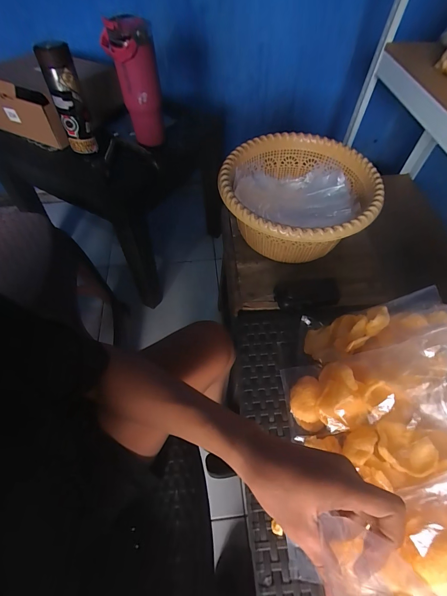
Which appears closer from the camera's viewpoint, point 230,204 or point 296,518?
point 296,518

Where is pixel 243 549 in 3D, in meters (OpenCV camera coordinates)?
(0.044, 0.554, 0.669)

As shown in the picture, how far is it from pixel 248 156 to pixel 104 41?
15.02 inches

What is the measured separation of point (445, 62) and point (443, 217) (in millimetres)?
477

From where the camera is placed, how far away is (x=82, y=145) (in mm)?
698

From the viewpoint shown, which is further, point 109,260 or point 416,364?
point 109,260

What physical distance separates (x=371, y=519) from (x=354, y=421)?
0.148 m

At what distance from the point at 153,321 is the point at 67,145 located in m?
0.561

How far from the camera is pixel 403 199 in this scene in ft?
3.397

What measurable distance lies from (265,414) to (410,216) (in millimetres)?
927

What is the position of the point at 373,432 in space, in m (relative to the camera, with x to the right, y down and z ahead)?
(0.170, 0.153, 0.347)

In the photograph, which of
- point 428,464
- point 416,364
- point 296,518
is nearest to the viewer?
point 296,518

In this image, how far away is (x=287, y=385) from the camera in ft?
1.441

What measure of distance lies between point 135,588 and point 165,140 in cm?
83.9

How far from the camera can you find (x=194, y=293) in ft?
3.525

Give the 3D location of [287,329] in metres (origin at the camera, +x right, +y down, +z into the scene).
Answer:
(0.102, 0.051, 0.487)

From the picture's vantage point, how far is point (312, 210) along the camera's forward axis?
56.6 cm

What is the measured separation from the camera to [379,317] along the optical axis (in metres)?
0.409

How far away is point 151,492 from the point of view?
472 millimetres

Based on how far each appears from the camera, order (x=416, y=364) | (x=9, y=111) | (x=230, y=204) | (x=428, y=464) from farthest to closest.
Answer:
(x=9, y=111) → (x=230, y=204) → (x=416, y=364) → (x=428, y=464)

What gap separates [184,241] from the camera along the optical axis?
1.072 meters

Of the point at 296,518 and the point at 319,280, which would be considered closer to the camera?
the point at 296,518

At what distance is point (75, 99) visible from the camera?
2.041 ft
